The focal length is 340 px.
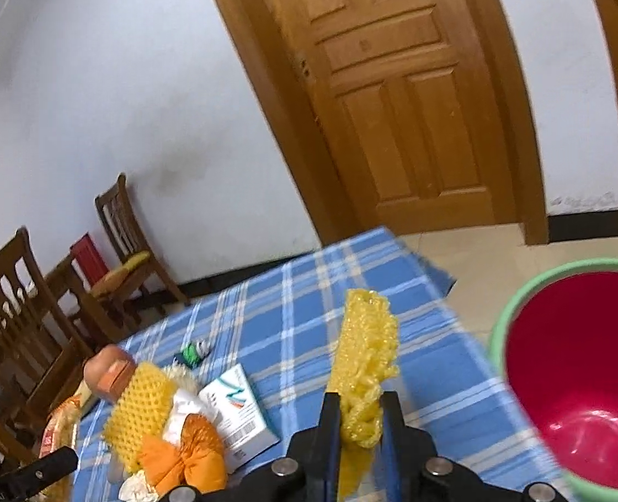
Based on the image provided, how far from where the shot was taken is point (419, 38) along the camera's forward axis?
112.6 cm

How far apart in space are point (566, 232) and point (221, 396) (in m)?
1.36

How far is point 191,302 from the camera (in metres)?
2.05

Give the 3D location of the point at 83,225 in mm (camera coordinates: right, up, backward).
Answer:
(-1638, 269, -2062)

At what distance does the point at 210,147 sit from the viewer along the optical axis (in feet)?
4.87

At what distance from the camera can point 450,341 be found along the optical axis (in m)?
0.23

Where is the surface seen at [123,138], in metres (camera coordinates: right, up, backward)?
(-1.038, 0.664, -1.618)

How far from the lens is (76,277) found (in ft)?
3.90

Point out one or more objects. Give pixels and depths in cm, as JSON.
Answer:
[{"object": "red bucket", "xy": [617, 380], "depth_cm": 26.3}, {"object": "door", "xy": [401, 94], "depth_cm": 128.7}]

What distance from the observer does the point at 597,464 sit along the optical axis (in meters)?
0.23

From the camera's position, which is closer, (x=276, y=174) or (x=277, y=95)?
(x=277, y=95)

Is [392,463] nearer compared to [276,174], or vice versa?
[392,463]

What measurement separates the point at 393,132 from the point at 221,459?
1.44m

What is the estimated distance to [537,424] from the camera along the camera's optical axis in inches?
12.53

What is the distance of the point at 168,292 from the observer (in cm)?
207.9

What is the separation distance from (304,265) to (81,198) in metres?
2.24

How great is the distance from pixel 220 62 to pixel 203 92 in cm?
16.5

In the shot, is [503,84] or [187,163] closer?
[503,84]
